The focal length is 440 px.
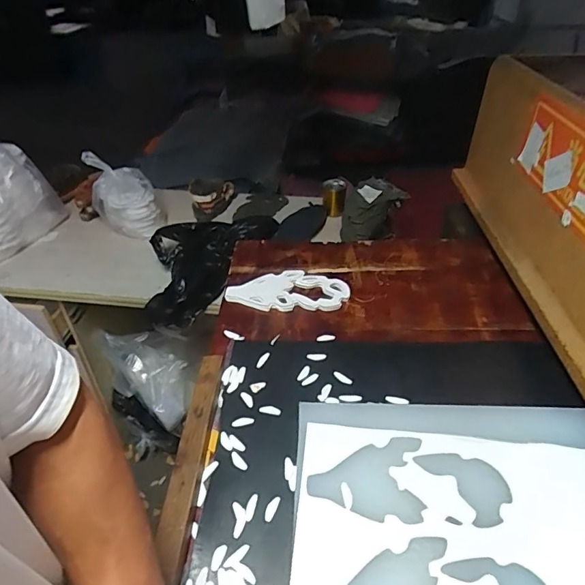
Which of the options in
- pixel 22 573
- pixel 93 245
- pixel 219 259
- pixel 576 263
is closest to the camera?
pixel 22 573

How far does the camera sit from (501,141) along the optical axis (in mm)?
847

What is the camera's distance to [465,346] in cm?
70.6

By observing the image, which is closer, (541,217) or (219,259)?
(541,217)

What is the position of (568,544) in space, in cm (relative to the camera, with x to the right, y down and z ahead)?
(28.3, 25.9, 45.2)

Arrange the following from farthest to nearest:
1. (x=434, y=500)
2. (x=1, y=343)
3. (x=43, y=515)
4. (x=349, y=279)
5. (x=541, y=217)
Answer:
1. (x=349, y=279)
2. (x=541, y=217)
3. (x=434, y=500)
4. (x=43, y=515)
5. (x=1, y=343)

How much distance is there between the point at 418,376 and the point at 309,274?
12.23 inches

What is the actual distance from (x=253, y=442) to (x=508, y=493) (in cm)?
31.1

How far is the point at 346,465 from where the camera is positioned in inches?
20.81

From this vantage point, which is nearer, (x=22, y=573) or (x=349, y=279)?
(x=22, y=573)

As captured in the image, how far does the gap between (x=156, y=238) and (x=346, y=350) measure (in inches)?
24.92

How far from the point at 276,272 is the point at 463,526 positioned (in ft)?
1.80

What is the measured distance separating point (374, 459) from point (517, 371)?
26.5 centimetres

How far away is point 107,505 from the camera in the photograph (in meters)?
0.34

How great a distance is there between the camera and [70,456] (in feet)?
1.11

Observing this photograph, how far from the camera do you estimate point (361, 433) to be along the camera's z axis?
56.2 cm

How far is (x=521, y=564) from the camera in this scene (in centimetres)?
43.8

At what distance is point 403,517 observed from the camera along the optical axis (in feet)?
1.57

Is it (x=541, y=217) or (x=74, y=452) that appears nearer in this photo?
(x=74, y=452)

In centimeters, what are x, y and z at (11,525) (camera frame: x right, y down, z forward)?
(-17.3, 14.4, 27.2)

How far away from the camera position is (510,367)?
25.52 inches

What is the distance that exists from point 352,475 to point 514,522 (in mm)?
176

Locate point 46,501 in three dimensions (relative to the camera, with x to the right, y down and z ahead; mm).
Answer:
(-183, 156, 328)
